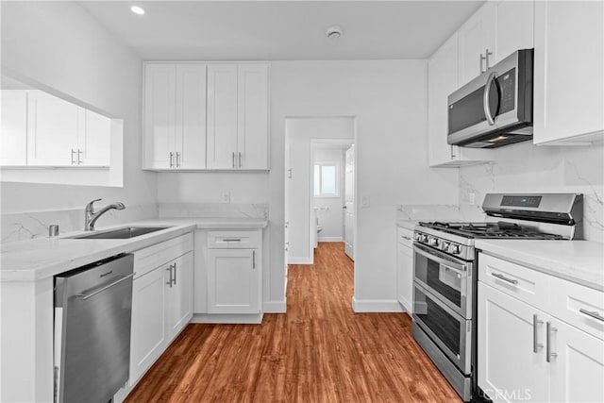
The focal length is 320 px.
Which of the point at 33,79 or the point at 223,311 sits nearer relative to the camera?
the point at 33,79

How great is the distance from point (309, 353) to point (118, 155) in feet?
7.81

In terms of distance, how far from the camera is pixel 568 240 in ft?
5.98

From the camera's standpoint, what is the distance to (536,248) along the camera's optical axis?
154 cm

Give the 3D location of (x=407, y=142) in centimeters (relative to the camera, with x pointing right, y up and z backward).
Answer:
(110, 61, -338)

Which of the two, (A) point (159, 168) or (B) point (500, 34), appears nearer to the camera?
(B) point (500, 34)

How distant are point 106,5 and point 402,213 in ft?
10.2

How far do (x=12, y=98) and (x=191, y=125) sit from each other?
4.66 feet

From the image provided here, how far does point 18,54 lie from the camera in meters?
1.86

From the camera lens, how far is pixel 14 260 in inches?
52.4

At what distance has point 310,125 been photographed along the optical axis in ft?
18.6

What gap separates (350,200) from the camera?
707 centimetres

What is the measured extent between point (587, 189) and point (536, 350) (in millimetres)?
1039

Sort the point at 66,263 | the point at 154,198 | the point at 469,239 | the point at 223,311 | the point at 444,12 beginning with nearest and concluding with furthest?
the point at 66,263
the point at 469,239
the point at 444,12
the point at 223,311
the point at 154,198

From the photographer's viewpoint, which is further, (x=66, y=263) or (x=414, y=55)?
(x=414, y=55)

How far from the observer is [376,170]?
338 cm

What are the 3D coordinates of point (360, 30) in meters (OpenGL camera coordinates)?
(0.50, 1.44, -2.73)

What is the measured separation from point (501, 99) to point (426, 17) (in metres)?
1.03

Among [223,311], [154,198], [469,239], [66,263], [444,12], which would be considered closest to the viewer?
[66,263]

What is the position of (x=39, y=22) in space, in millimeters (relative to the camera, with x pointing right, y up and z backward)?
(-1649, 1125, -2031)

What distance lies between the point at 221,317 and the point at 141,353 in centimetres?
110

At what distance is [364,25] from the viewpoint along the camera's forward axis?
104 inches

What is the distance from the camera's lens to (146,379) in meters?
2.08
